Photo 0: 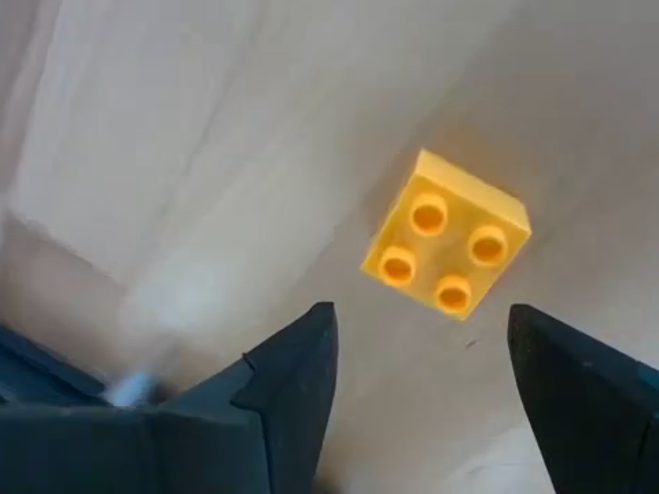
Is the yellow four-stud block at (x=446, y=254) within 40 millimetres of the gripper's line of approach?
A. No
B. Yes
B
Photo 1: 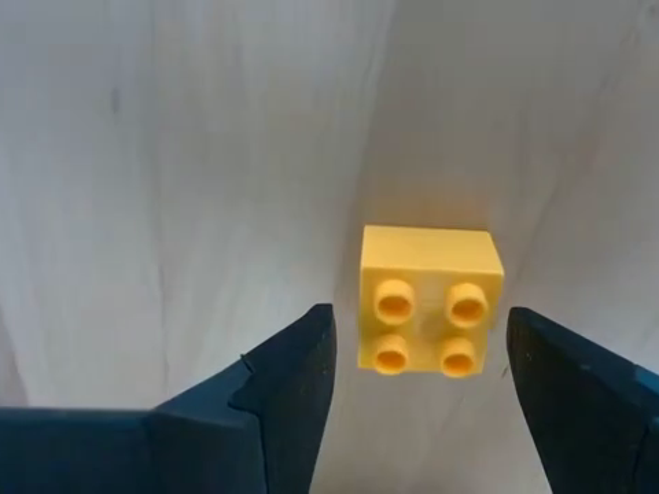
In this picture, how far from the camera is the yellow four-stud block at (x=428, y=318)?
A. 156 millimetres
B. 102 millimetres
B
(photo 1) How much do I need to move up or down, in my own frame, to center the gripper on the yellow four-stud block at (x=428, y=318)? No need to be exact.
Up: 6 millimetres
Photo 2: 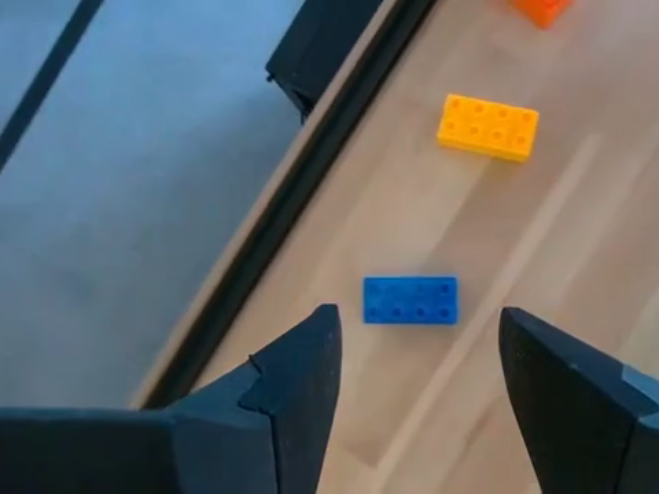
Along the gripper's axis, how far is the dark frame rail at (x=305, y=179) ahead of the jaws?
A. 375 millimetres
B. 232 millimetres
B
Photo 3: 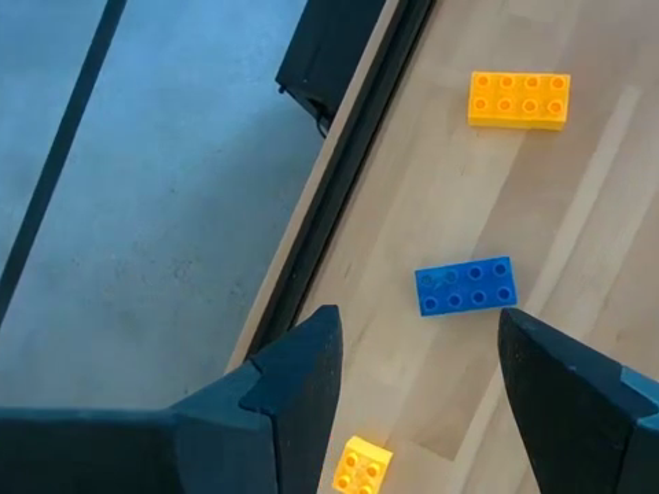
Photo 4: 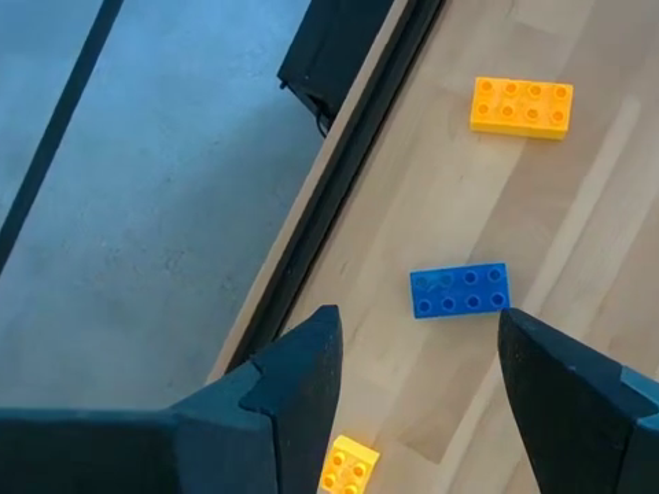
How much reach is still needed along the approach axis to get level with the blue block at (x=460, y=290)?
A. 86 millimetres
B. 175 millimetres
B
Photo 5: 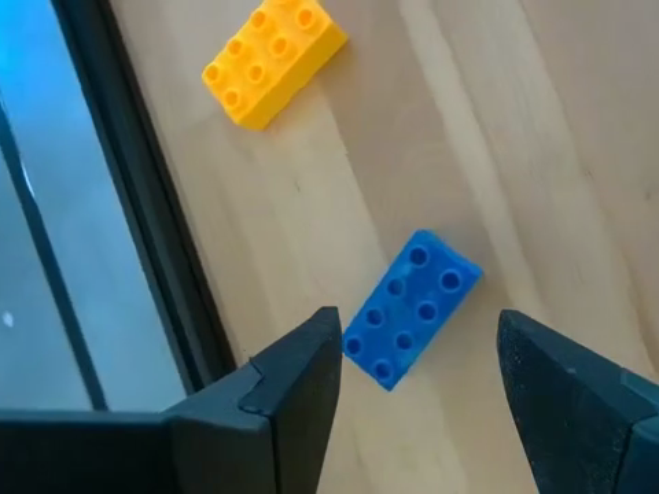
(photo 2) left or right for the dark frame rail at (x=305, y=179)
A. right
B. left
B
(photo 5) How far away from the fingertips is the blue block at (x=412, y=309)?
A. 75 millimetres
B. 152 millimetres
A
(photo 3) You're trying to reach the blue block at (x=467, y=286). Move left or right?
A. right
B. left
A
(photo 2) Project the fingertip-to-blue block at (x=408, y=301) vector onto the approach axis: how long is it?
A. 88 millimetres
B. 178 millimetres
B
